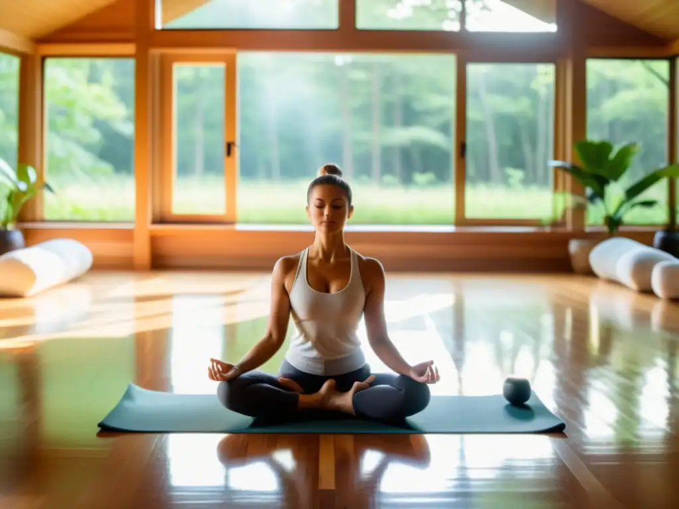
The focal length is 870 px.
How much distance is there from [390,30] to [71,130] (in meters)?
2.99

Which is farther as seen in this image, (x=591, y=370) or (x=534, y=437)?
(x=591, y=370)

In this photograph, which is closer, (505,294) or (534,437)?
(534,437)

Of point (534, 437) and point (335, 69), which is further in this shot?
point (335, 69)

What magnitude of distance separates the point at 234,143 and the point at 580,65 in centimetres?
309

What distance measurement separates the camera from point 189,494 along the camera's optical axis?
205cm

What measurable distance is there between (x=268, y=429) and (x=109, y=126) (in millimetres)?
5828

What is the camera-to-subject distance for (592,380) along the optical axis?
3340 millimetres

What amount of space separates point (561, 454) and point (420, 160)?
5.77 meters

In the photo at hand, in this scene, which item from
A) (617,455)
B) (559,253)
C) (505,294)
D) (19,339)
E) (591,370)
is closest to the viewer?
(617,455)

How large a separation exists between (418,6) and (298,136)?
1610mm

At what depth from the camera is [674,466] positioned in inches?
90.0

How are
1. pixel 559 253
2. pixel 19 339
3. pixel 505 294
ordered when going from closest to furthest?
pixel 19 339
pixel 505 294
pixel 559 253

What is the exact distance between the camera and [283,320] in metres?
2.68

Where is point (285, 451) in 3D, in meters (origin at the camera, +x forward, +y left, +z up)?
(2.38, 0.15, -0.54)

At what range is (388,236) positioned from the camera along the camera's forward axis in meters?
7.46

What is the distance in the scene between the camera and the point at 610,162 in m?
7.12

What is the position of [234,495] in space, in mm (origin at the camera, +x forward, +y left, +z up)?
(2051, 248, -569)

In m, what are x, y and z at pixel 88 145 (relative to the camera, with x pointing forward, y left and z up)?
(7.86, 2.27, 0.99)

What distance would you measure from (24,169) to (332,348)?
492cm

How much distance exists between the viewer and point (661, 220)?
25.6 feet

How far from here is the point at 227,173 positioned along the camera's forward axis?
25.2 feet

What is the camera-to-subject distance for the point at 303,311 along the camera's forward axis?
2.65 metres
